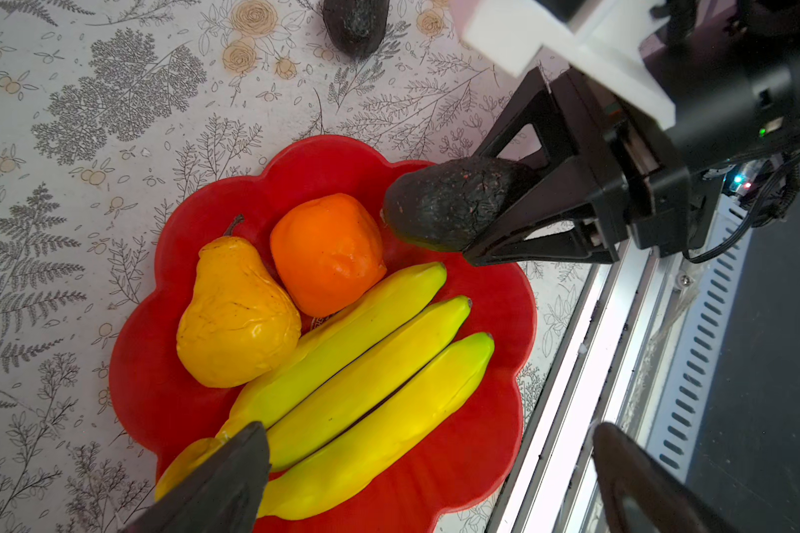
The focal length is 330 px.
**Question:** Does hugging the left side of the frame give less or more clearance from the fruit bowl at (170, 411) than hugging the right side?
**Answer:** Less.

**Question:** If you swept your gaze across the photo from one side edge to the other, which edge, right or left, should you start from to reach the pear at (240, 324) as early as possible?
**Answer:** Left.

